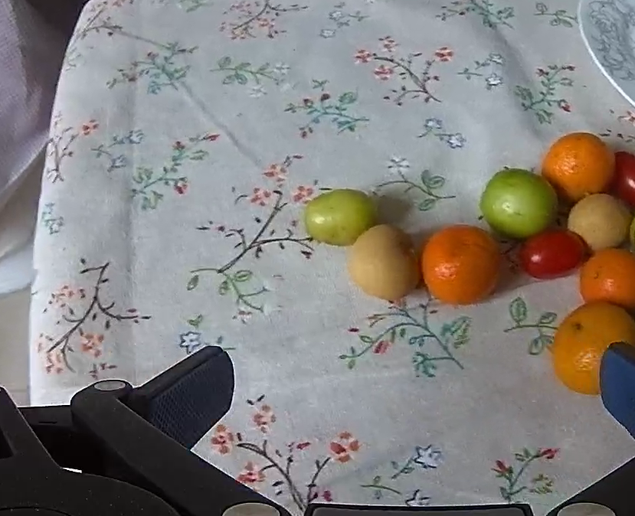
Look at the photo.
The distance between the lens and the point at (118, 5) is 35 cm.
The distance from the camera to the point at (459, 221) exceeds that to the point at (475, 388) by 4 cm.
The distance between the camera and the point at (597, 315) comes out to 19 cm.
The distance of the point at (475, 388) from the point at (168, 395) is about 13 cm.
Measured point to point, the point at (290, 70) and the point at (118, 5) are 15 cm apart.
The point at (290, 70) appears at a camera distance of 31 cm.
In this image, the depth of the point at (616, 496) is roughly 6 cm.
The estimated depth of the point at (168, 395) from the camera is 12 cm.
